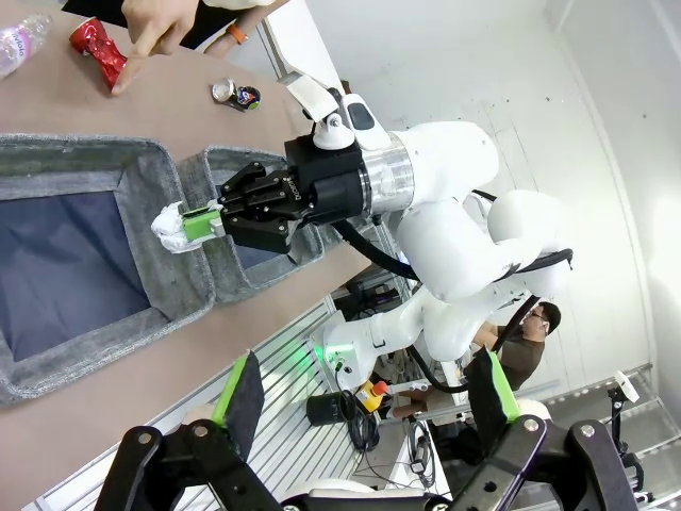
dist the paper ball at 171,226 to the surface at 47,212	16.4 centimetres
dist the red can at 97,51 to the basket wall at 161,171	22.0 centimetres
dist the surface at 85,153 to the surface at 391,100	358.5 centimetres
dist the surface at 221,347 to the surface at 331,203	29.8 centimetres
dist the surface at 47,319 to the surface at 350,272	82.1 centimetres
